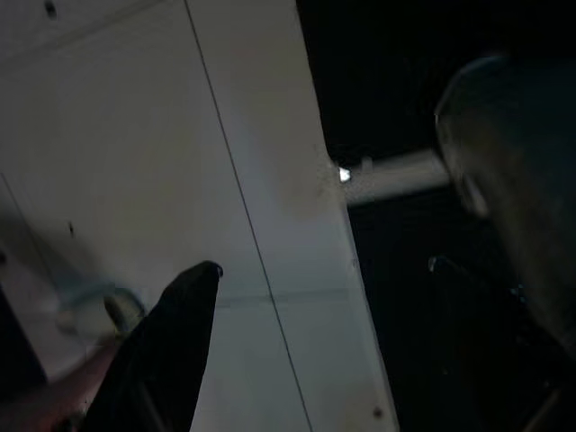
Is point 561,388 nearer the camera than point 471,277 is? yes
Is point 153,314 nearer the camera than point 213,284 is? yes
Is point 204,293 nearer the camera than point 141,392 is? no
